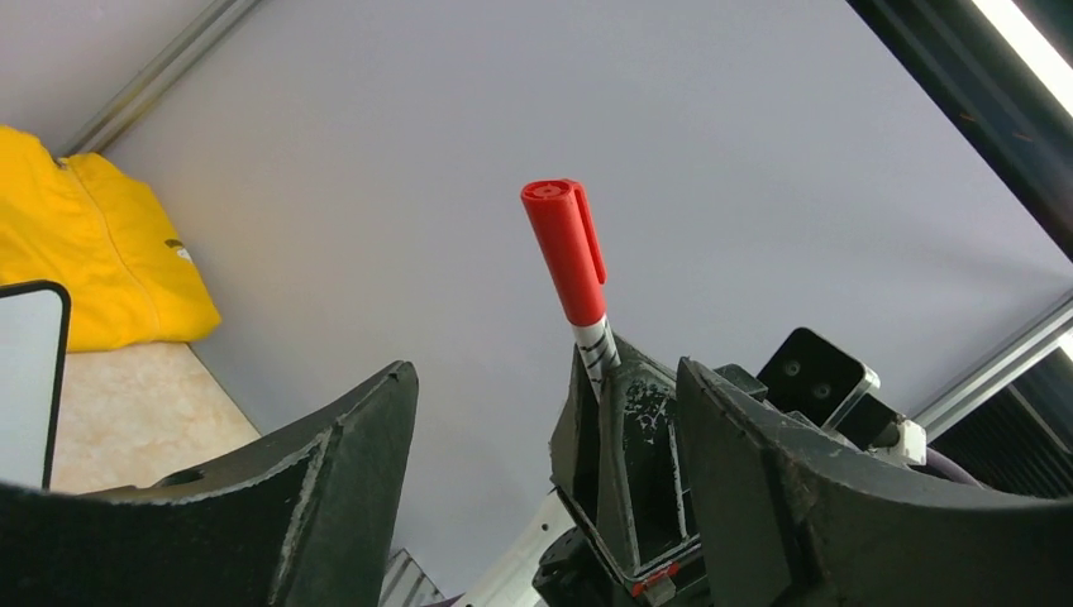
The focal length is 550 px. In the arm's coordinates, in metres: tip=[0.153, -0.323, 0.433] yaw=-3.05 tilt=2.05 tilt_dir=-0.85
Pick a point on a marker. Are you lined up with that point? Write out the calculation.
Marker: at (553, 199)
Where the gripper would land if it went straight down: (545, 374)
Error right in the picture ≈ -0.033 m
Error up in the picture ≈ -0.024 m (as if seen from straight overhead; perspective puts the point's pixel above the landing spot)
Picture right, in the arm's axes = (cos(yaw), sin(yaw)) = (cos(-3.05), sin(-3.05)) = (-0.996, -0.091)
Picture up, in the arm's axes = (-sin(yaw), cos(yaw)) = (0.091, -0.996)
Move = error right × picture right + error up × picture up = -0.033 × (-0.996, -0.091) + (-0.024) × (0.091, -0.996) = (0.031, 0.027) m
Goal = tip + move = (0.153, -0.323) + (0.031, 0.027) = (0.184, -0.296) m
Length of the move = √(0.031² + 0.027²) = 0.041 m
Lined up (within 0.02 m)? 0.041 ≥ 0.02, so no
